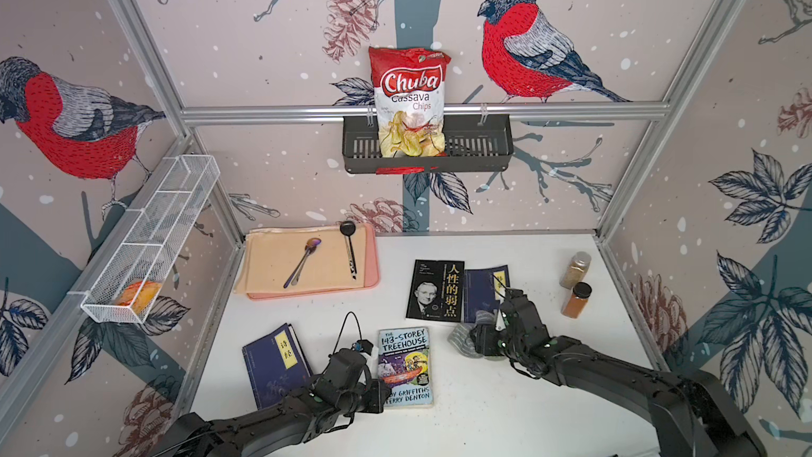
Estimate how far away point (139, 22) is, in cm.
78.5
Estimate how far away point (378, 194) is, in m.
1.187
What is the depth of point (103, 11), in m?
0.737
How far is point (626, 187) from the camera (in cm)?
111.4
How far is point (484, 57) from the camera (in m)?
0.890
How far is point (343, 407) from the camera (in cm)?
71.9
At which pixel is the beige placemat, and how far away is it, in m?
(296, 258), 1.164 m
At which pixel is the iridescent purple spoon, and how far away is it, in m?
(313, 242), 1.205 m
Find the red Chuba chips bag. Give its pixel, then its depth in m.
(408, 83), 0.830 m
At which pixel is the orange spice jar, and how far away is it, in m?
(574, 306), 1.003 m
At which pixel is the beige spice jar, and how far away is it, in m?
(575, 271), 1.039 m
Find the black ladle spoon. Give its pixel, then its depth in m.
(347, 228), 1.229 m
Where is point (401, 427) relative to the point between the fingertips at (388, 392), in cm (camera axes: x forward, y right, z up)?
-1.5, 3.0, -7.2
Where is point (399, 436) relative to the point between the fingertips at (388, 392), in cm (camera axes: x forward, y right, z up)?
-1.4, 2.4, -9.4
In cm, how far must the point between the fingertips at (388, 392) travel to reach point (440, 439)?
15.1
